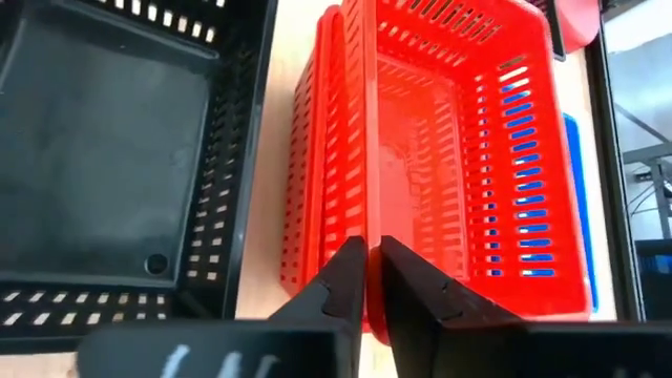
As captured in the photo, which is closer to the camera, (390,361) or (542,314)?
(542,314)

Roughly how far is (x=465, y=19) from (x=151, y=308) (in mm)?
200

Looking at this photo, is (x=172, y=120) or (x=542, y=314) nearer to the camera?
(x=542, y=314)

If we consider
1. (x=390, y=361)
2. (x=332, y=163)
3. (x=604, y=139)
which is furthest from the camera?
(x=604, y=139)

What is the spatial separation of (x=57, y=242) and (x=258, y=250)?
8.7 cm

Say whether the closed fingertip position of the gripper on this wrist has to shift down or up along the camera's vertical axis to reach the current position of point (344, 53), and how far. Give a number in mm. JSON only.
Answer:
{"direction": "up", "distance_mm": 75}

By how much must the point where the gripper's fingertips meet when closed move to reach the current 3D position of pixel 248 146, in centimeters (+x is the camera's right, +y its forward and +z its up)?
(-4.5, 2.3, 3.5)

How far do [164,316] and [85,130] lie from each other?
0.299ft

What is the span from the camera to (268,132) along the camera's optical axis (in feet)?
0.661

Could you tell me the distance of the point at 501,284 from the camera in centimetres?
17.6

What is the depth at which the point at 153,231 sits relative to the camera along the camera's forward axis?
0.513 ft

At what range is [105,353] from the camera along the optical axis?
0.036m

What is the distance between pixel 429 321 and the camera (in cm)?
6.2

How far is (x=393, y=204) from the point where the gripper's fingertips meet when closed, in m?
0.089

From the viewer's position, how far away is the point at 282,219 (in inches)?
7.72

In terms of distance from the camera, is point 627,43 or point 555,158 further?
point 627,43

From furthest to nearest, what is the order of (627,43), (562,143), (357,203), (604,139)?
(627,43) → (604,139) → (562,143) → (357,203)

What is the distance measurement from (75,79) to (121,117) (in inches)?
0.93

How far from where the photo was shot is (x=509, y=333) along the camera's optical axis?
3.9cm

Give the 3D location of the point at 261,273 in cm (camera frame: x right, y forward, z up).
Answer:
(-4.1, 18.5, -4.5)

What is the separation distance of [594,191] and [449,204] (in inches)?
12.44

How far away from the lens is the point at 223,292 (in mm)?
120

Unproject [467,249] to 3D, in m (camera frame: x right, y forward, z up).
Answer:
(0.074, 0.194, -0.034)

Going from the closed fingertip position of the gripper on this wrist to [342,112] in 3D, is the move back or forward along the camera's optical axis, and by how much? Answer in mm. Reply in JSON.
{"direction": "forward", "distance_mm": 23}

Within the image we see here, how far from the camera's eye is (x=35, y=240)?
0.135 metres

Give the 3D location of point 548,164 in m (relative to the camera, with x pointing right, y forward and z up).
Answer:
(0.102, 0.164, 0.013)

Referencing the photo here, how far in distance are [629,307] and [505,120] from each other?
34.9 centimetres
